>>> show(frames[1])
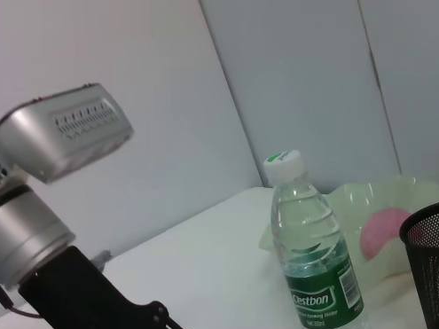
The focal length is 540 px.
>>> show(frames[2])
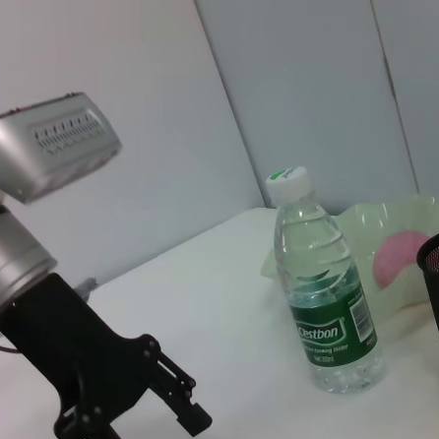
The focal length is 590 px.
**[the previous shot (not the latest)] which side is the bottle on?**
Right

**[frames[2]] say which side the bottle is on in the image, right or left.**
Right

